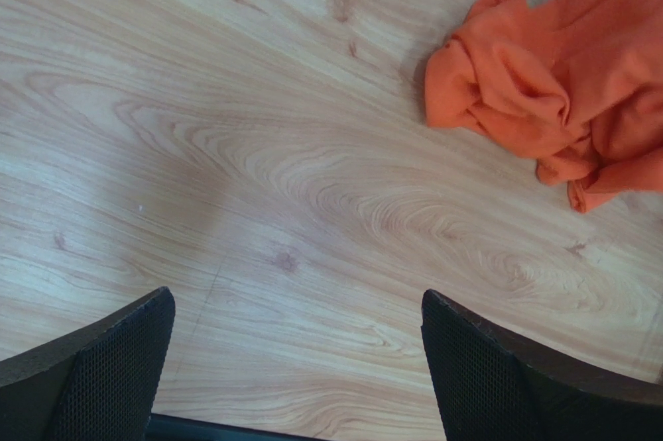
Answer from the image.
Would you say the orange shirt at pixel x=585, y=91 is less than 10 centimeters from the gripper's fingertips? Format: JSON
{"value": false}
